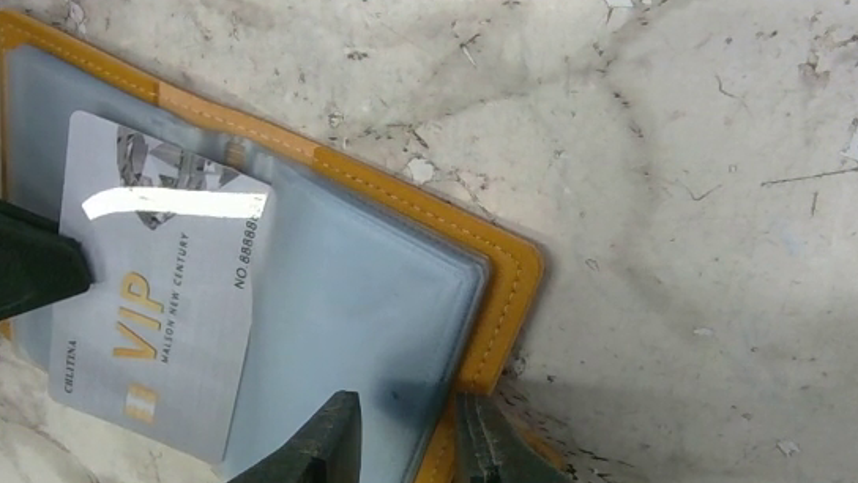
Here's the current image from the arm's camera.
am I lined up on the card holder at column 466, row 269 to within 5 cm yes
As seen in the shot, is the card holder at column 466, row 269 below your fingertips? no
